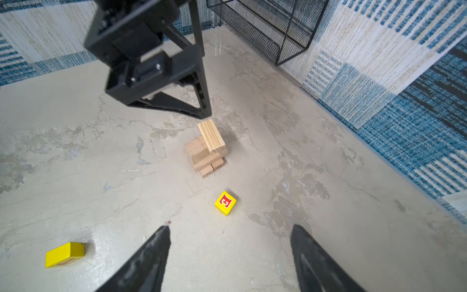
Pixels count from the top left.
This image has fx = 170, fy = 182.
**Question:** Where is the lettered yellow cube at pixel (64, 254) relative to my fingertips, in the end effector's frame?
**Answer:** 227 millimetres to the left; 142 millimetres down; 78 millimetres forward

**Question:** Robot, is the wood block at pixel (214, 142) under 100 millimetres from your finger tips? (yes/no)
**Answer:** no

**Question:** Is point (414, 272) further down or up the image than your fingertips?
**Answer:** down

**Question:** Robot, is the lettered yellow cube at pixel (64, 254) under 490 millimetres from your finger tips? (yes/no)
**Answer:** yes

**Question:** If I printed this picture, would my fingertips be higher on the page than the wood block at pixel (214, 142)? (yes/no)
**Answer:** no

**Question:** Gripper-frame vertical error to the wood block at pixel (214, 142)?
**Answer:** 41 millimetres down

